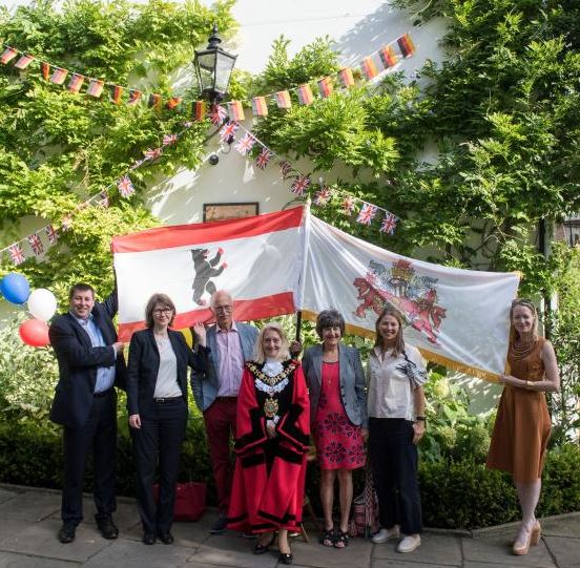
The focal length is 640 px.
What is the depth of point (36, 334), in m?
5.723
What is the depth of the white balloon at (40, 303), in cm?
592.2
